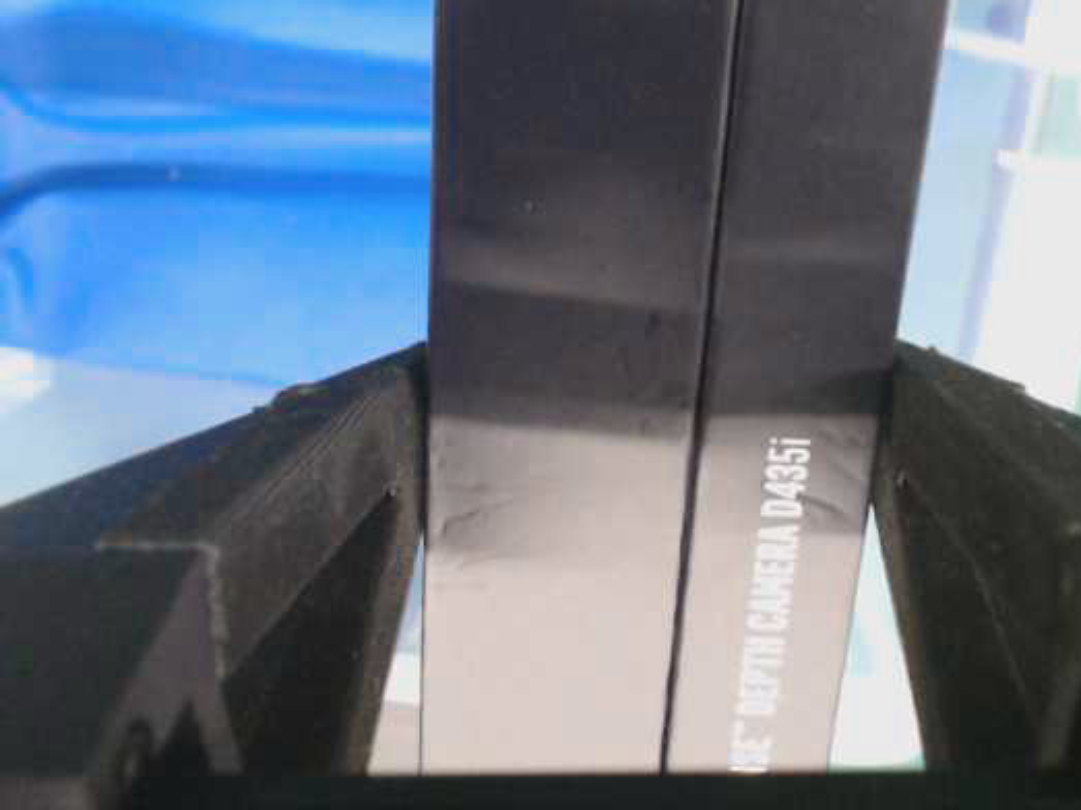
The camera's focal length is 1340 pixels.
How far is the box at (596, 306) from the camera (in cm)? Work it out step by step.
Real span ≈ 5.0 cm
Edges: (431, 303), (900, 313)
Span in pixels = √((900 − 431)² + (313 − 303)²) = 469 px
Distance = focal length × real span ÷ span in pixels = 1340 × 5.0 ÷ 469 = 14.3 cm
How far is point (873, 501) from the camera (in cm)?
14.7
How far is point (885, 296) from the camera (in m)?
0.14
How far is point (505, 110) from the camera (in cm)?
13.4
